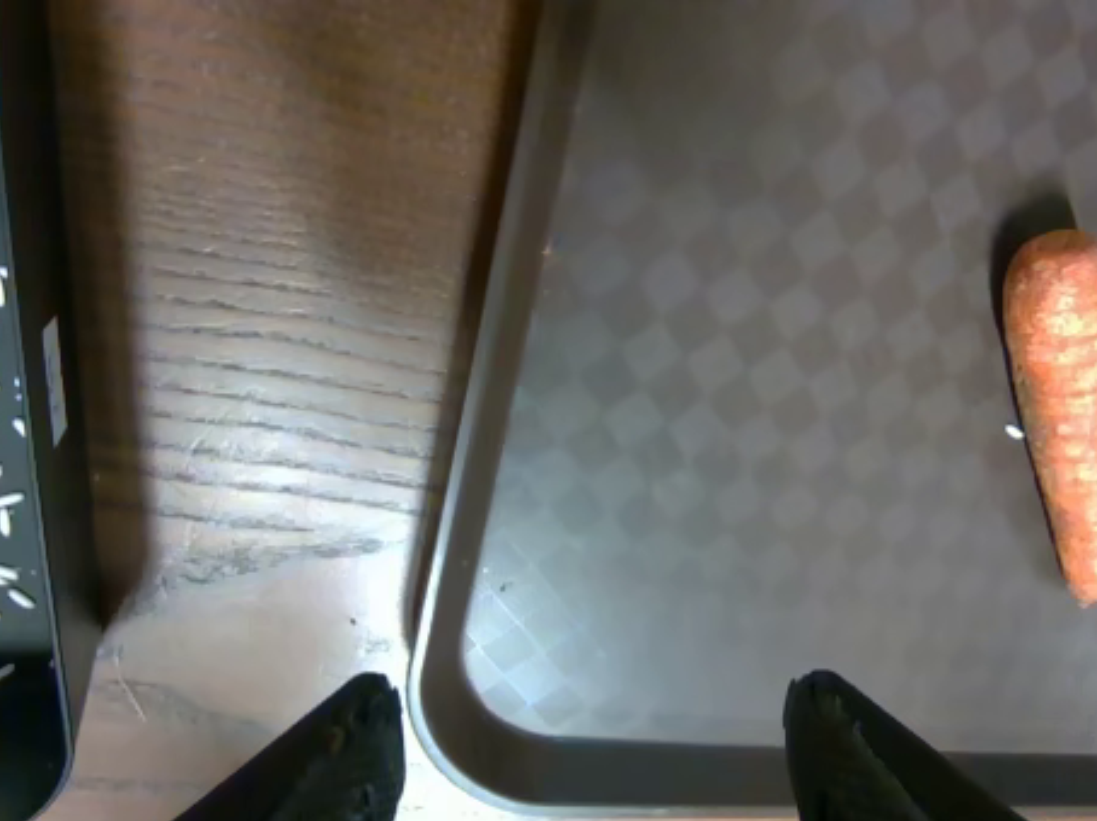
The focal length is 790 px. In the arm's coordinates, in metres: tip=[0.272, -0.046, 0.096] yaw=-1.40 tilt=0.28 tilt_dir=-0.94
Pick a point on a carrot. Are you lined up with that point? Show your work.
Carrot: at (1061, 300)
Going straight down, the gripper lands at: (478, 442)
Offset right in the picture ≈ 0.139 m
Offset up in the picture ≈ 0.034 m
Picture right, in the arm's axes = (cos(yaw), sin(yaw)) = (cos(-1.40), sin(-1.40)) = (0.170, -0.985)
Picture up, in the arm's axes = (-sin(yaw), cos(yaw)) = (0.985, 0.170)
Move = offset right × picture right + offset up × picture up = 0.139 × (0.170, -0.985) + 0.034 × (0.985, 0.170) = (0.057, -0.131) m
Goal = tip + move = (0.272, -0.046) + (0.057, -0.131) = (0.329, -0.177) m
Length of the move = √(0.057² + (-0.131)²) = 0.143 m
Lined up (within 0.02 m)? 0.143 ≥ 0.02, so no
